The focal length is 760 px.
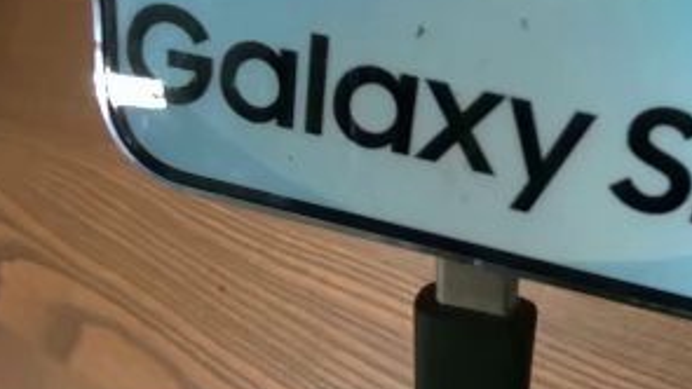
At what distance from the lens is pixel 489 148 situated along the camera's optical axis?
2.44 inches

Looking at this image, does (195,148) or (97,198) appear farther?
(97,198)

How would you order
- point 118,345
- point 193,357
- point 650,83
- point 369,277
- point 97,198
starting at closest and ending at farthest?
point 650,83 < point 369,277 < point 193,357 < point 118,345 < point 97,198

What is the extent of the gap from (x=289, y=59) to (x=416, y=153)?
13mm

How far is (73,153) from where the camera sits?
62.9 cm

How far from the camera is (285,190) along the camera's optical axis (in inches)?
2.77

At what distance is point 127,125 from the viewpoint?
0.07 m

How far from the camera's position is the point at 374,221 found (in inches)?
2.67

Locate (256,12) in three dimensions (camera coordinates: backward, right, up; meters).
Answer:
(-0.067, -0.007, 0.015)

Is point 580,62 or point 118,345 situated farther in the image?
point 118,345

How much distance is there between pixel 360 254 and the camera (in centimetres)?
43.1

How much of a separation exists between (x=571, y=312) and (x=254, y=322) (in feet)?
0.68

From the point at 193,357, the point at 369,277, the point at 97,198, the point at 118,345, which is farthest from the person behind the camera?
the point at 97,198

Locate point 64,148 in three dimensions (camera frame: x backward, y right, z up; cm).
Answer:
(-63.9, -21.6, 3.5)

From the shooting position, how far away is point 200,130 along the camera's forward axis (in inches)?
2.82

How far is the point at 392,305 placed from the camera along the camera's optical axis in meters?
0.41

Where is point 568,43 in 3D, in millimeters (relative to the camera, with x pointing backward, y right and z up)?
(-58, 17, 12)

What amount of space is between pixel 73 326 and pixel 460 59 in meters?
0.58

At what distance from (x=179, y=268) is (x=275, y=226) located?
89 mm

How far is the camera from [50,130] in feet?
2.15

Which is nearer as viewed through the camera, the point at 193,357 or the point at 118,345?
the point at 193,357

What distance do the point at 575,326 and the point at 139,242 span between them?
33.2cm

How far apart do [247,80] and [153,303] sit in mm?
492
